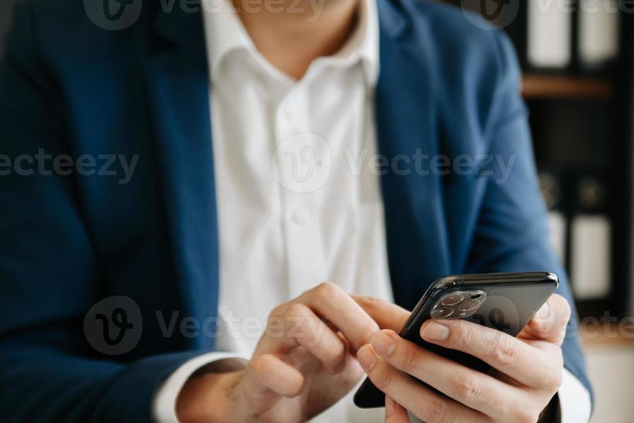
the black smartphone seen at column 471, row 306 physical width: 6.2 cm.
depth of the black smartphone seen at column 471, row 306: 96.0 cm.
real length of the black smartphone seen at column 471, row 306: 14.5 cm.
